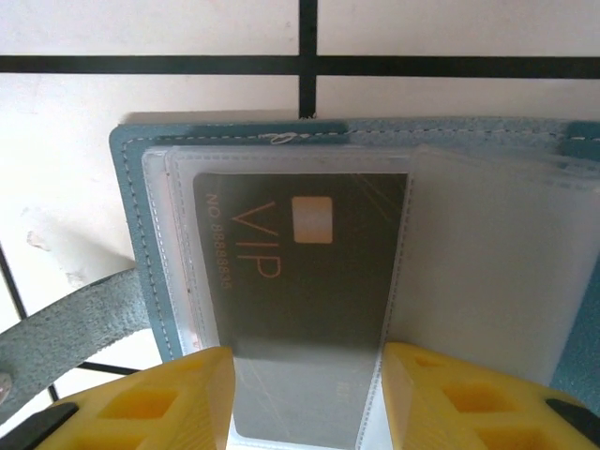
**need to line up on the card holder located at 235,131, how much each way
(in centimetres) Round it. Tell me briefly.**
About 2 centimetres to the left and 5 centimetres up.

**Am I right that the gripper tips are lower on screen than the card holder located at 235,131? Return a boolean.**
True.

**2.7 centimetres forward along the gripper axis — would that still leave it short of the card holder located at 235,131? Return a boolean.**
false

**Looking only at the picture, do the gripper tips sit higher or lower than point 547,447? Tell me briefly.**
The gripper tips are higher in the picture.

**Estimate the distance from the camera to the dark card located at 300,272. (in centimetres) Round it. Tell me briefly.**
About 9 centimetres from the camera.

